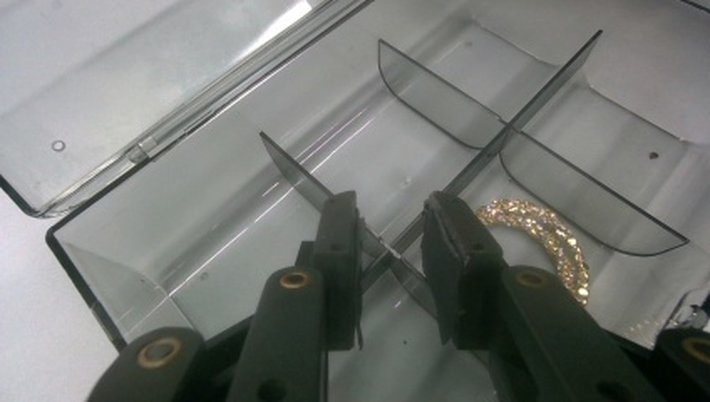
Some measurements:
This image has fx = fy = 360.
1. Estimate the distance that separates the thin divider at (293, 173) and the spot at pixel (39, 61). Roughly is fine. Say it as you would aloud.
Six inches
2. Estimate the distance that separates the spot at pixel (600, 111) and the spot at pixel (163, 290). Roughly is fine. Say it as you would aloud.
Seven inches
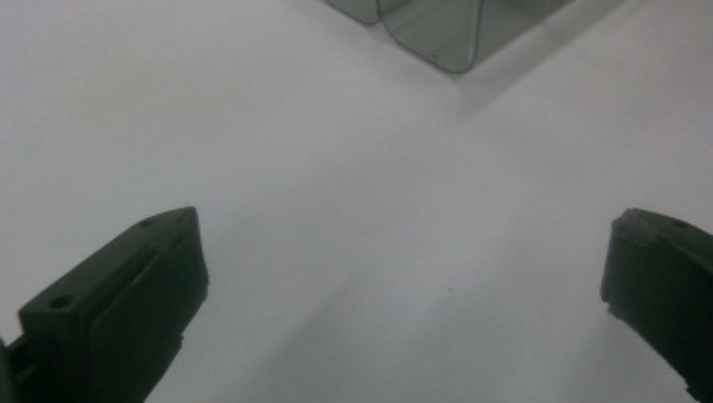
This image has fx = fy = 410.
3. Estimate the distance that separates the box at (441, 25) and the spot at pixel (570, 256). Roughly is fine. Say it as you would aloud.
Four inches
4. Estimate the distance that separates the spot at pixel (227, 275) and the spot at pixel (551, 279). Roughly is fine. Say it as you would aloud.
Four inches
